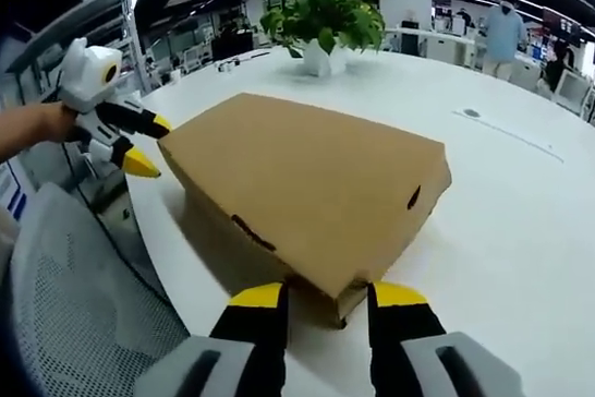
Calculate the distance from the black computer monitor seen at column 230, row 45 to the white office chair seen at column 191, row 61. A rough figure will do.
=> 280 centimetres
